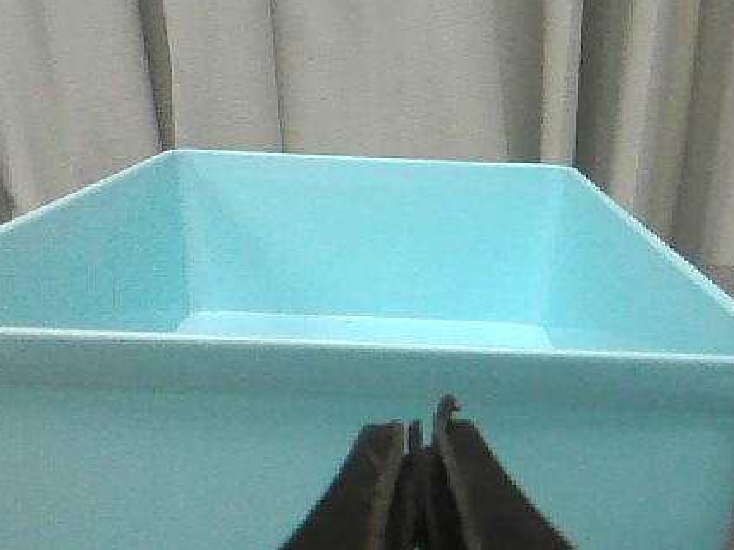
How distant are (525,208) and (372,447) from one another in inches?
15.90

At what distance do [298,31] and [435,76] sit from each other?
11.3cm

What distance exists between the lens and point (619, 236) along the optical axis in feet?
1.138

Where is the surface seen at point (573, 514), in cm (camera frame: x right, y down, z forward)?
(5.3, 6.2, 21.4)

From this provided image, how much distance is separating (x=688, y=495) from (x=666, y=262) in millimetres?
96

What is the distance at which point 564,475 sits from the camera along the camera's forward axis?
209mm

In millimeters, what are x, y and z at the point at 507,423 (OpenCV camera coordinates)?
(34, 36, 204)

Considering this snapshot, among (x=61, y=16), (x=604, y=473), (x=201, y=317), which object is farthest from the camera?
(x=61, y=16)

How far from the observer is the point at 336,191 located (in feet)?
1.642

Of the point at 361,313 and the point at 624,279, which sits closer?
the point at 624,279

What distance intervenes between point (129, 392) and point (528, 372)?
0.315 ft

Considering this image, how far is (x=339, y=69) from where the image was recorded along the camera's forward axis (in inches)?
26.57

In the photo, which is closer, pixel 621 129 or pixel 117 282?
pixel 117 282

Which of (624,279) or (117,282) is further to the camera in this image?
(117,282)

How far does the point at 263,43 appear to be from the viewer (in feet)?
2.109

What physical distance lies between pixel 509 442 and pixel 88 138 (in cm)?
54.2

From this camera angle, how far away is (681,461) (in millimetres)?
205

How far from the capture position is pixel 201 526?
221 millimetres

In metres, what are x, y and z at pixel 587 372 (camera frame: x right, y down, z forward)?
(0.052, 0.023, 0.197)

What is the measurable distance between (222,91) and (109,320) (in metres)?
0.298

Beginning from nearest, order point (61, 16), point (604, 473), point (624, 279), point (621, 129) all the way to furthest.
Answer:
point (604, 473), point (624, 279), point (61, 16), point (621, 129)

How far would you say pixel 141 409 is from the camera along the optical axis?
0.210 m

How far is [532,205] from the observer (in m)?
0.493
